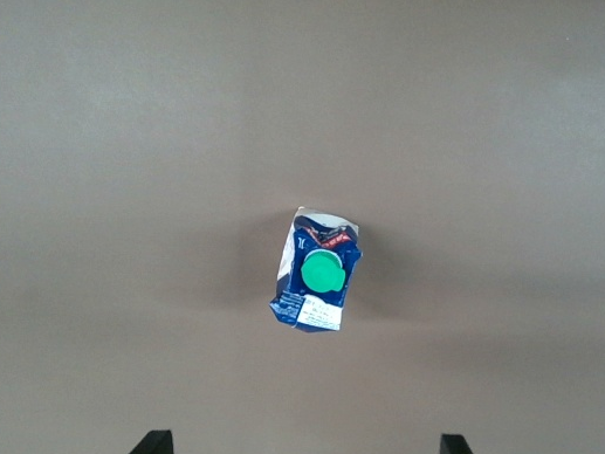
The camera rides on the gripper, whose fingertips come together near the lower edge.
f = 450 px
What advance is still needed to bring the fingertips level with the green cap at pixel <323, 275>?
A. 146 mm
B. 104 mm
C. 204 mm
D. 286 mm
Answer: C
